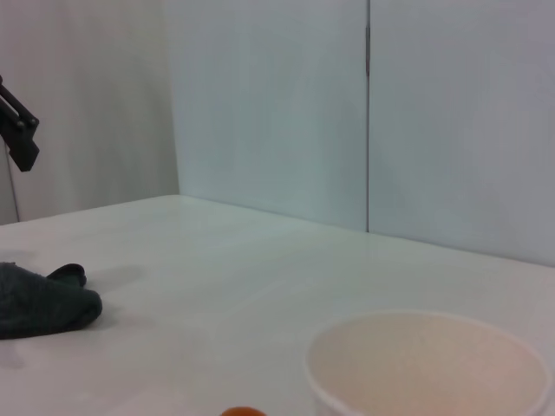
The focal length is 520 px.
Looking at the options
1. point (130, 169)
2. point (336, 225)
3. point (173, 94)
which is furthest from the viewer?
point (130, 169)

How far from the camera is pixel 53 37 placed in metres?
1.37

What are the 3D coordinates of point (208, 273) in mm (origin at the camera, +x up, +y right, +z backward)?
(-60, -70, -492)

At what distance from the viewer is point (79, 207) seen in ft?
4.84

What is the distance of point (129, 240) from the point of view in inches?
24.28

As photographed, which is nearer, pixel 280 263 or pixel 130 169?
pixel 280 263

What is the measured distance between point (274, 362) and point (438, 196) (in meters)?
0.28

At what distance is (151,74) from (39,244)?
24.11 inches

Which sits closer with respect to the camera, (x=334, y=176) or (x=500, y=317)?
(x=500, y=317)

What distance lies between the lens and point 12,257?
1.858ft

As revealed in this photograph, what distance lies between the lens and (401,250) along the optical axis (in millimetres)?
538

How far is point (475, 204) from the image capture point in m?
0.51

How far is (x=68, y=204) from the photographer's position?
1.52 metres

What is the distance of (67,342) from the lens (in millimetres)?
364

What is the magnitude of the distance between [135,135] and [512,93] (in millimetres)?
923

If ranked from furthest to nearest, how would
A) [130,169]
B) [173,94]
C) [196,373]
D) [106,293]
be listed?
[130,169], [173,94], [106,293], [196,373]

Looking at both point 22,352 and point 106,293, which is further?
point 106,293

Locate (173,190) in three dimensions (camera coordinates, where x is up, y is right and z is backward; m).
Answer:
(0.043, -0.243, -1.159)

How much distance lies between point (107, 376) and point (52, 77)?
50.91 inches

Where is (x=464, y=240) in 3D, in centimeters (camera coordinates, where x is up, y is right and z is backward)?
(-3.1, 17.9, -52.1)

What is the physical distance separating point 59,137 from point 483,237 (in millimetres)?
1274

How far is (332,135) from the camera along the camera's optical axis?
2.002ft

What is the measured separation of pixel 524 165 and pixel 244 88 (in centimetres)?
37.5
